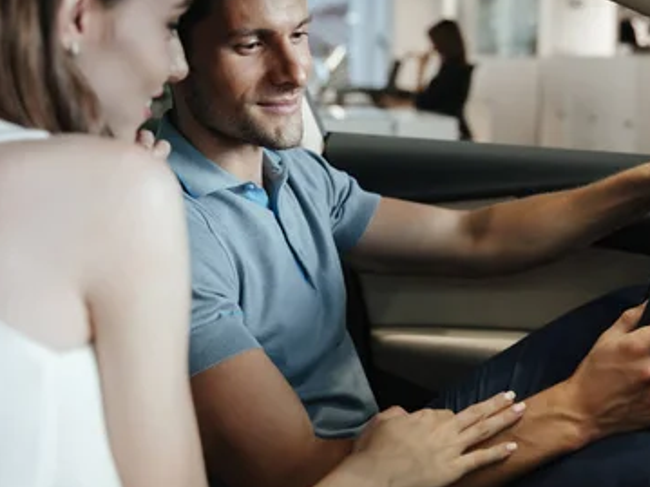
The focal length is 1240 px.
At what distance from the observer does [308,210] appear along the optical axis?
1.56 meters

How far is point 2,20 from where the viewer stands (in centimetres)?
84

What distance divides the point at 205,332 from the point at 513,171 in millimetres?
1044

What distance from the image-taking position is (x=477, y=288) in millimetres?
1976

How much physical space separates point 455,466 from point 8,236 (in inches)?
21.1

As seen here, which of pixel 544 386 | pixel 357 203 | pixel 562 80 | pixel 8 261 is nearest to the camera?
pixel 8 261

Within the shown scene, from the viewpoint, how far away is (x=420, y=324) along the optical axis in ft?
6.55

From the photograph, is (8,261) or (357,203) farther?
(357,203)

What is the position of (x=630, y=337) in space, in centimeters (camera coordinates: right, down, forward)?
(29, 9, 117)

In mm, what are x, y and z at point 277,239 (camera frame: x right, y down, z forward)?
(-56, -4, 1460)

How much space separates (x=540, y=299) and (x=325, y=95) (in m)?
5.49

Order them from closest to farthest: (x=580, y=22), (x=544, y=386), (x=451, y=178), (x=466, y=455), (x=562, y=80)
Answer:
(x=466, y=455) → (x=544, y=386) → (x=451, y=178) → (x=580, y=22) → (x=562, y=80)

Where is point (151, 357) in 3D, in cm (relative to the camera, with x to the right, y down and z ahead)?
(-11, 7, 81)

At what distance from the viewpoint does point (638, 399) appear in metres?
1.19

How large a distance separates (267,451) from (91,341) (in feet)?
1.47

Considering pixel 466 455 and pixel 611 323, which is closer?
pixel 466 455

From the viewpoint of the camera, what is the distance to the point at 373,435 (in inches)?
45.6

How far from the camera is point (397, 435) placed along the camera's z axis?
1.14 m

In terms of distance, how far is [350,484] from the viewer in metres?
1.07

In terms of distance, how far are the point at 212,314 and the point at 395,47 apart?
10.6 meters

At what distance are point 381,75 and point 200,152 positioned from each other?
10.7 m

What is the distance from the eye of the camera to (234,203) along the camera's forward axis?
4.70ft

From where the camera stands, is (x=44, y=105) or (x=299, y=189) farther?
(x=299, y=189)
